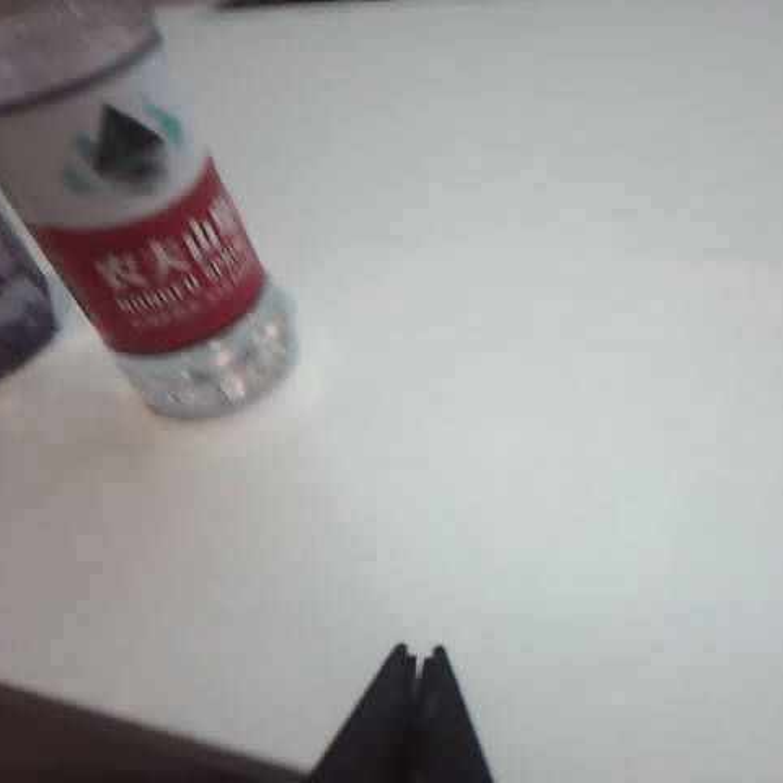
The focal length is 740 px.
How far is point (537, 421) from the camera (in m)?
0.253
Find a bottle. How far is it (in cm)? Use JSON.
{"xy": [74, 115], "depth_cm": 19.8}
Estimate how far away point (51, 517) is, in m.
0.258
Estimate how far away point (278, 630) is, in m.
0.212
